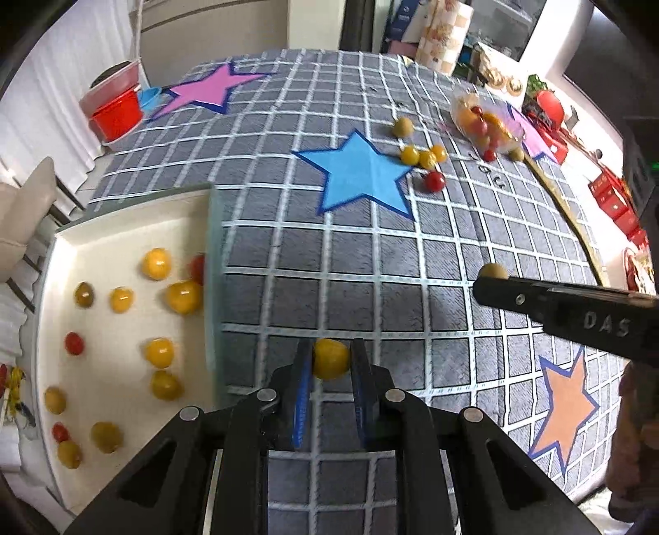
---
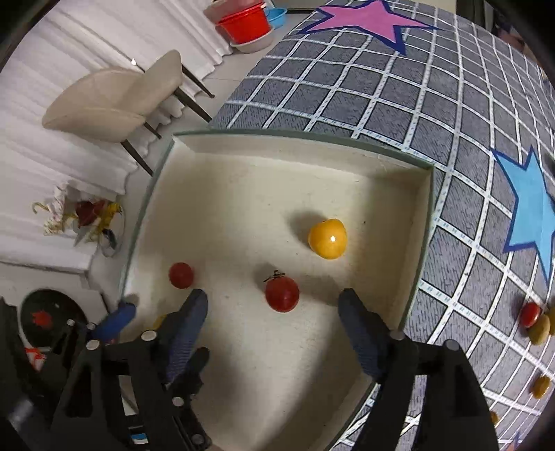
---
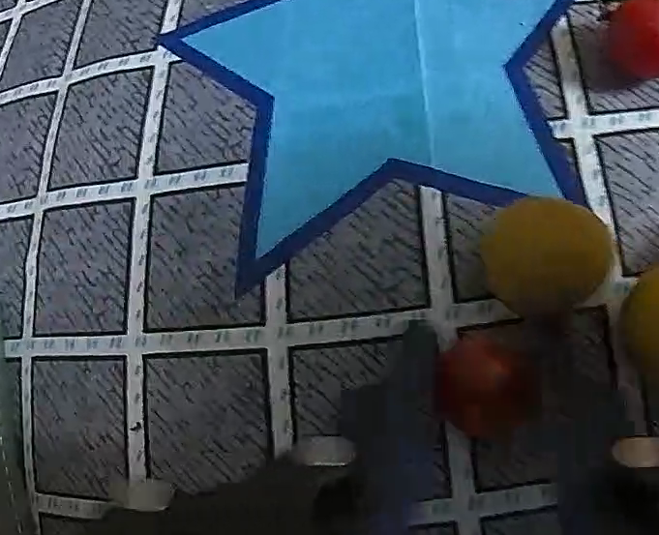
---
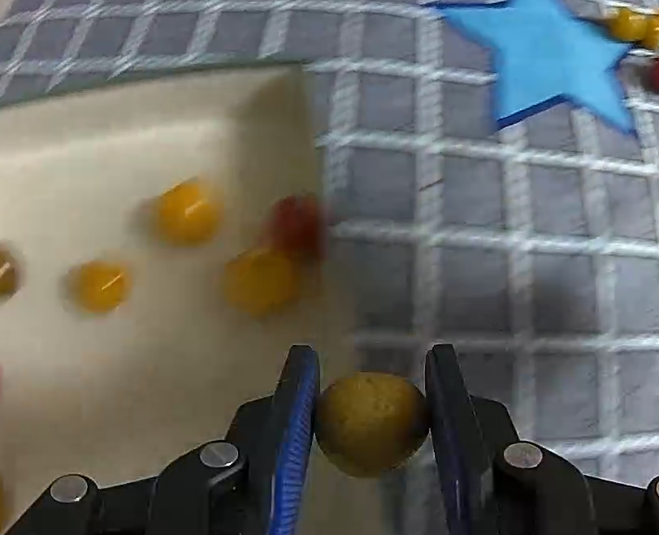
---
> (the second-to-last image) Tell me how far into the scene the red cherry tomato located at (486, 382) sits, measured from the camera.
Maybe 11.0 centimetres.
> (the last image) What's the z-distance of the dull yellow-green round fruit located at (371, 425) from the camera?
Its depth is about 10.0 centimetres.
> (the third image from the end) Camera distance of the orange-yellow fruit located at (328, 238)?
About 11.3 centimetres.
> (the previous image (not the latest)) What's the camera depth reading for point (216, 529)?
It's roughly 7.6 centimetres from the lens.
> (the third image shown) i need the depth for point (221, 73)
Its depth is about 16.4 centimetres.
